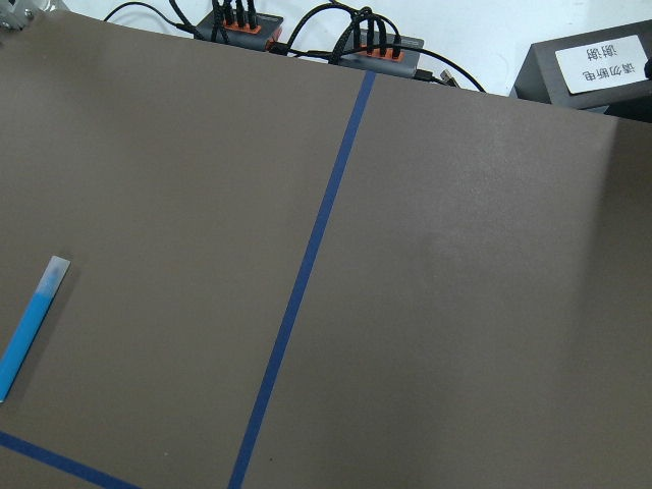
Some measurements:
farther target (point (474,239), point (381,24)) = Point (381,24).
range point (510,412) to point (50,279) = 39.8 cm.
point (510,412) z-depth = 35.1 cm.
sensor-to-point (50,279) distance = 41.4 cm.
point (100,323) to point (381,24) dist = 40.4 cm.
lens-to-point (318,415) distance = 36.6 cm.
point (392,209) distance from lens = 40.4 cm.
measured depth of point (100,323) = 40.7 cm.
